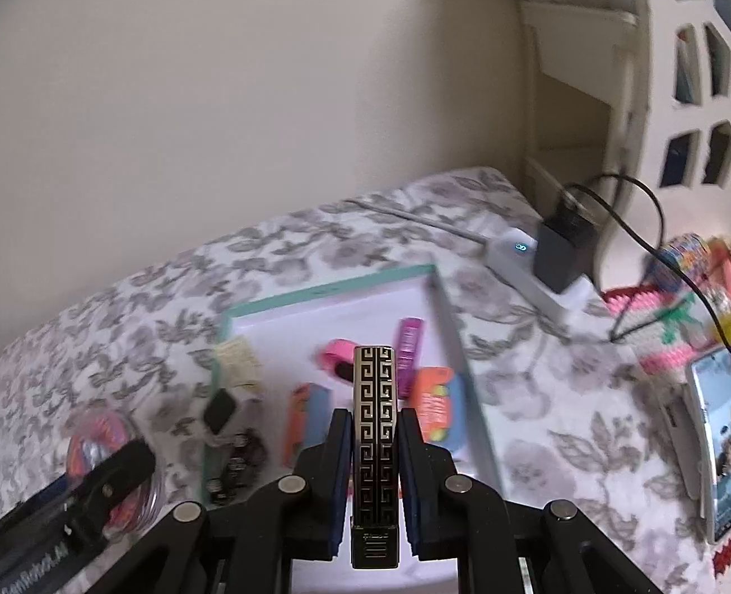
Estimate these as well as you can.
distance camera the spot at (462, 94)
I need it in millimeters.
Depth: 446 millimeters.

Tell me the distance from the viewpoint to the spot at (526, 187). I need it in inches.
The camera is 21.7 inches from the spot at (526, 187).

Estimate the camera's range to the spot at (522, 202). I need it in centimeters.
43.2 centimeters, roughly.

